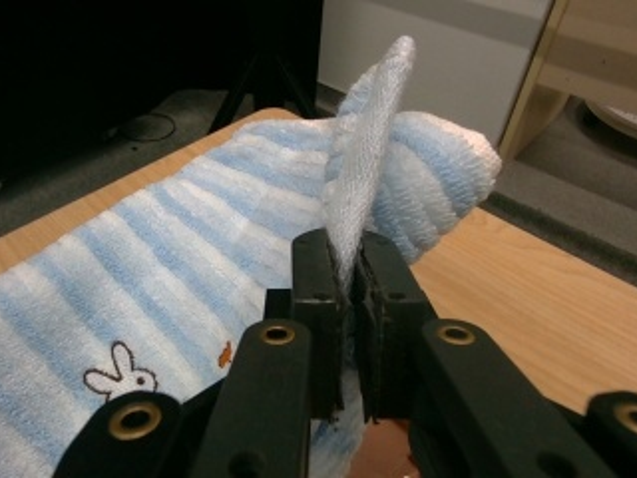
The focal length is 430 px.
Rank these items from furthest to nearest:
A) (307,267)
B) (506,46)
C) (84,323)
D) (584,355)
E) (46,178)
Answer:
(46,178) → (506,46) → (584,355) → (84,323) → (307,267)

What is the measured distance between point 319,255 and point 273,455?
56mm

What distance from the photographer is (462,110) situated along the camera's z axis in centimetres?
134.8

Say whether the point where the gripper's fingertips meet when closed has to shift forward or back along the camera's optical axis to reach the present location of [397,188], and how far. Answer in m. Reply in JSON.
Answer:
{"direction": "forward", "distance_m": 0.040}

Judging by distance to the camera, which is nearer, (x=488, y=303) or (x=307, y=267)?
(x=307, y=267)

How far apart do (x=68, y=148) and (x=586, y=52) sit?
1481mm

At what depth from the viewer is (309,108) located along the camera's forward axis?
4.555ft

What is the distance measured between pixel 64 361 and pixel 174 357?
3.7 cm

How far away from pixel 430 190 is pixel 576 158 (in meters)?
1.604

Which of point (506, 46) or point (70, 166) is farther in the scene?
point (70, 166)

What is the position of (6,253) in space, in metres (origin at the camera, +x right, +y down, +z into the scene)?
(-0.267, 0.013, 0.358)

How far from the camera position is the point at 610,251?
1190 millimetres

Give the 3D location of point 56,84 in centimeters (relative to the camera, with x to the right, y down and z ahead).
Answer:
(-74.4, -43.9, 119.3)

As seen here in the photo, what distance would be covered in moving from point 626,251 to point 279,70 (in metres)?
1.123

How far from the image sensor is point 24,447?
0.388ft

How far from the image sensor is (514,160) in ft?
4.840

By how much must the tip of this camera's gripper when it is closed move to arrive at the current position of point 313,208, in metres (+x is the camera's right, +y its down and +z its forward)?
(-0.007, -0.019, 0.065)

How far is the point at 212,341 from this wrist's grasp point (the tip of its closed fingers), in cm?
6.3

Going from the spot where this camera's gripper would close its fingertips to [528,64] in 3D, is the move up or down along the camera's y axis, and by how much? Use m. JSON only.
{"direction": "up", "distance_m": 0.475}

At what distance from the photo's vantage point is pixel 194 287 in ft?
0.546

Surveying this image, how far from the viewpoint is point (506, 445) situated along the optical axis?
4.9cm

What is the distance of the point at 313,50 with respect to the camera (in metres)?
1.348

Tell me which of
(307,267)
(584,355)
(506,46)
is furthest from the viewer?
(506,46)

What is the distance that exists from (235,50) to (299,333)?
1583 mm

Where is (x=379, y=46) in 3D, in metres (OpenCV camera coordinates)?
(0.194, -0.618, 1.395)

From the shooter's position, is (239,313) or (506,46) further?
(506,46)

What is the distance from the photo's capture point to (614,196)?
4.442 feet
